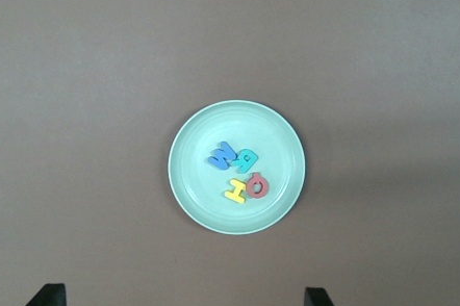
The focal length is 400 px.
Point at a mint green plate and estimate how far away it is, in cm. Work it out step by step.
Pixel: (248, 125)
Edges: (169, 167), (304, 167)
Apparent size = 304 - 169 = 135 px
True size ≈ 19.9 cm
Depth = focal length × true size / apparent size = 400 × 19.9 / 135 = 59.0 cm
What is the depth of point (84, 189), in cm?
62.7
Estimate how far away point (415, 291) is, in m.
0.635
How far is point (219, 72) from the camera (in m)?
0.599
